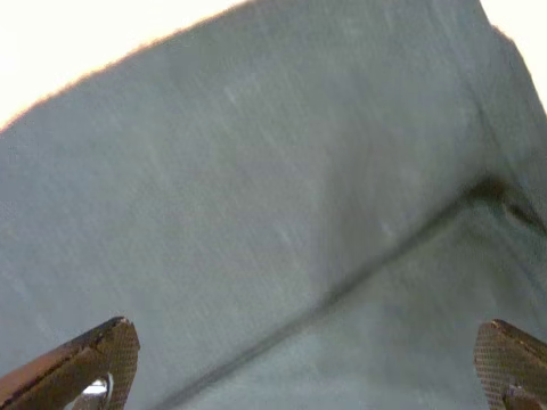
Operator: How far from the camera would you say the surface at [524, 361] is in millimetres?
Robot: 71
Operator: whether the surface at [212, 268] is farther from the viewer than the surface at [490, 366]
Robot: Yep
Operator: The surface at [325, 198] is less than 500 mm from camera, true?
Robot: Yep
Operator: Can you tell how far the surface at [468, 195] is from the camera in millimetres?
Robot: 173
Operator: what depth is the surface at [370, 41] at
(Unit: millimetres)
Robot: 177
Operator: From this vantage point, how far off is the surface at [309, 297] in millimetres?
Robot: 223
